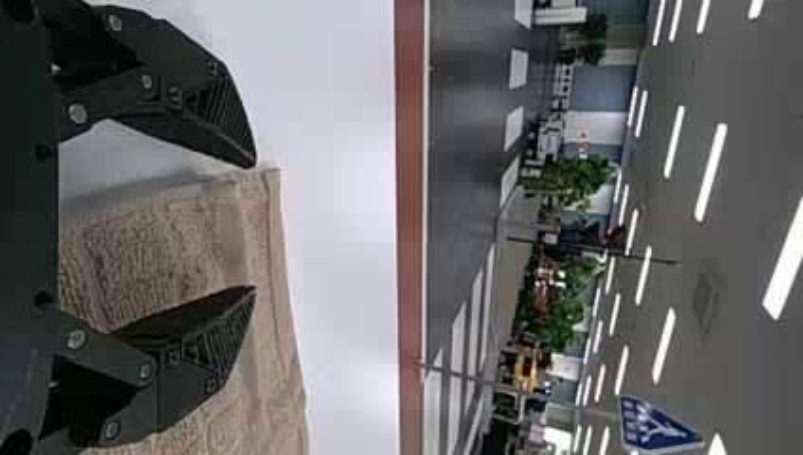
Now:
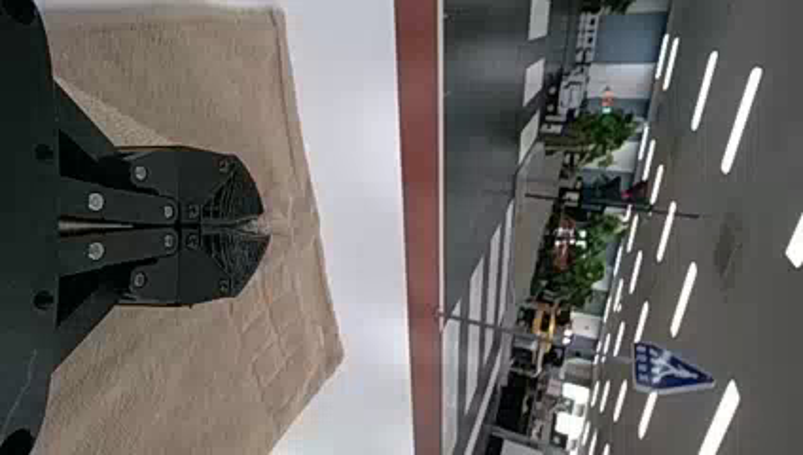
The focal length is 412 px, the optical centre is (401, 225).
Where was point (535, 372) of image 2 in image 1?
[517, 419]
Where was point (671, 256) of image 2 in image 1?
[649, 301]
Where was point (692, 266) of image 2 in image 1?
[670, 311]
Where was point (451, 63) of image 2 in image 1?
[436, 112]
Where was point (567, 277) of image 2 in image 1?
[547, 319]
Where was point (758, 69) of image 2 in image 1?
[723, 125]
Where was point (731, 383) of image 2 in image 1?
[717, 438]
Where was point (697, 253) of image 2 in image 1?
[675, 298]
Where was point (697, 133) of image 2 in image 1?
[670, 181]
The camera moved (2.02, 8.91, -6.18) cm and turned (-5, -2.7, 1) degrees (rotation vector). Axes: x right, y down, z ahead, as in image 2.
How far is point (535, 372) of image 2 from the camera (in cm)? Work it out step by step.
Match in image 1: (517, 419)
Lens distortion: small
Corrected for the turn = (517, 419) rotated by (5, 2.7, -1) degrees = (537, 377)
Parallax in y = 377 − 372 = 5 px, too small to triangulate
Depth ≈ 813.8 cm
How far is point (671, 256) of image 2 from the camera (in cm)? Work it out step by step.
Match in image 1: (649, 301)
Lens distortion: small
Corrected for the turn = (649, 301) rotated by (5, 2.7, -1) degrees = (674, 261)
Parallax in y = 261 − 256 = 5 px, too small to triangulate
Depth ≈ 733.8 cm
